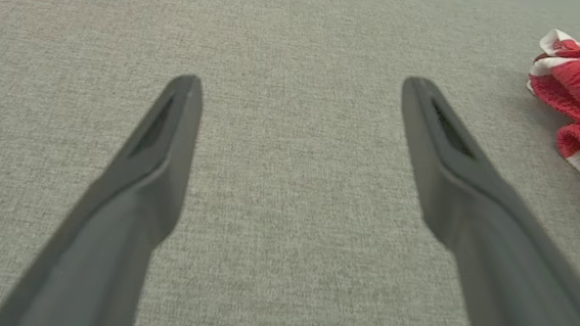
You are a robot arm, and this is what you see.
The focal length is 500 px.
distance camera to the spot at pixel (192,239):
207 millimeters.
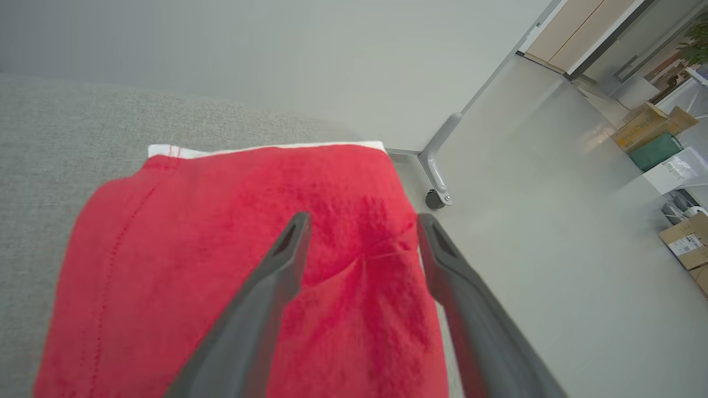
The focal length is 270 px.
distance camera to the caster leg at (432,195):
869 millimeters.
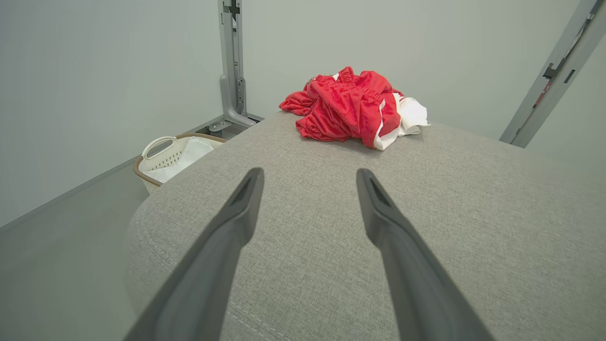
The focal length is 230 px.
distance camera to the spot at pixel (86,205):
589 millimeters.
